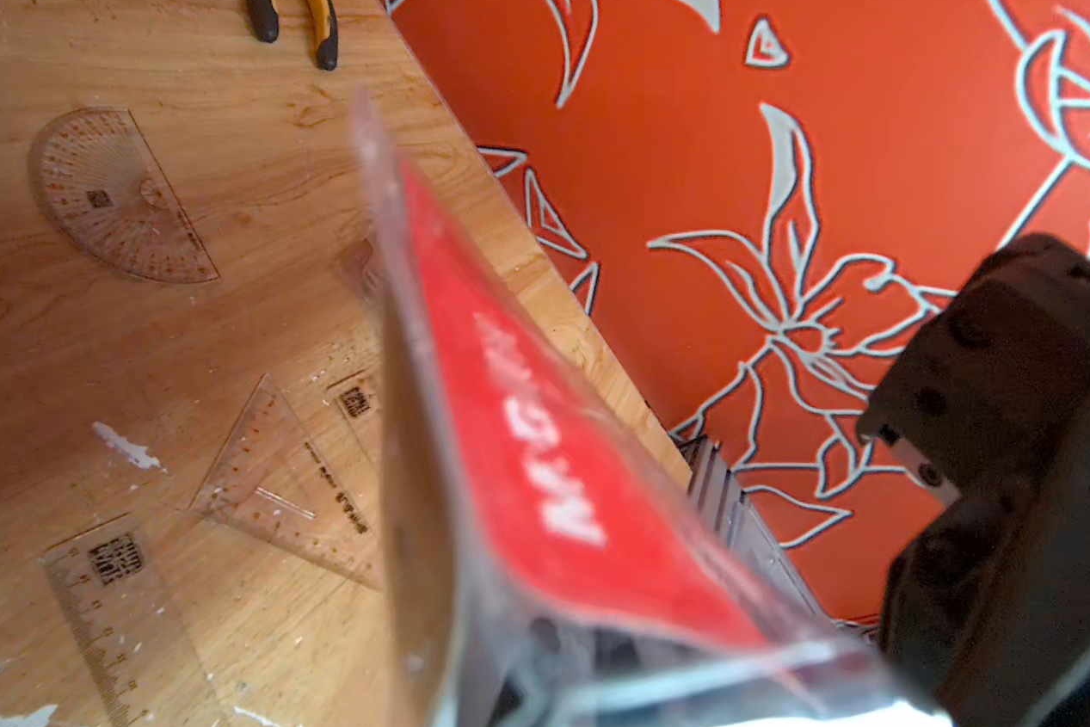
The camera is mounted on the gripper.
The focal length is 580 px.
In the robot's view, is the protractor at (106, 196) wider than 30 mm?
yep

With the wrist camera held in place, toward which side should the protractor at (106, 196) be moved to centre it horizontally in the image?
right

